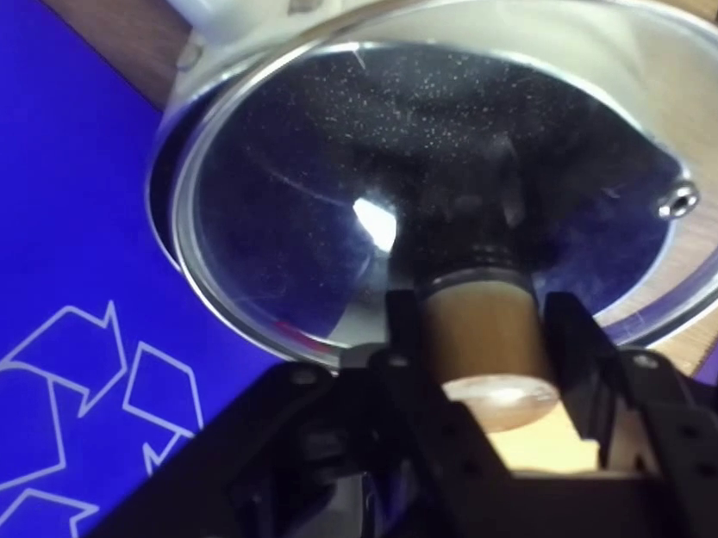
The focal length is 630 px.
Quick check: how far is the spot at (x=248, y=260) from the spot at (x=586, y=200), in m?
~0.09 metres.

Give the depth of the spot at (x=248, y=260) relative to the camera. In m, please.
~0.18 metres.

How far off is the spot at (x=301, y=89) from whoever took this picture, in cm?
~14 centimetres.

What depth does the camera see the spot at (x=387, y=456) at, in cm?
~11 centimetres.

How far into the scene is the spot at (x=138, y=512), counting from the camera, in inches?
~3 inches.

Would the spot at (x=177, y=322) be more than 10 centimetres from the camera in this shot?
Yes.

